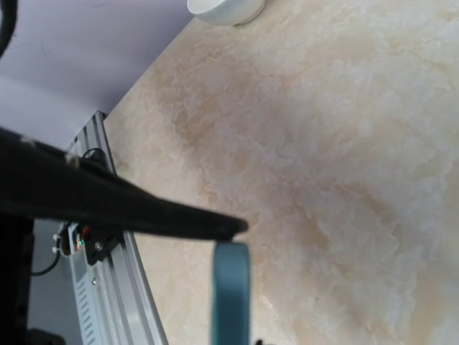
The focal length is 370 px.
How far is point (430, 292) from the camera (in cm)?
22.1
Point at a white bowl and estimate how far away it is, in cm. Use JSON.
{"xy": [217, 12], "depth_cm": 43.3}
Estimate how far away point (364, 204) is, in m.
0.28
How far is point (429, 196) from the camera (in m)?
0.25
